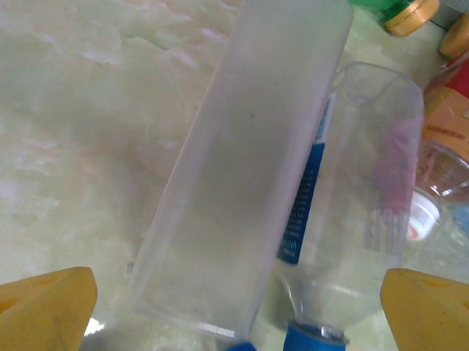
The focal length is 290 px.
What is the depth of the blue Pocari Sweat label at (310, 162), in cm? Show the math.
Physical size ≈ 8.4 cm
Endpoints: (286, 262), (326, 102)
Apparent size = √((326 - 286)² + (262 - 102)²) = 165 px
Depth = focal length × physical size / apparent size = 290 × 8.4 / 165 = 14.8 cm
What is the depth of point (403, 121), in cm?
14.4
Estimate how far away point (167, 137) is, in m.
0.173
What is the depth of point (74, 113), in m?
0.164
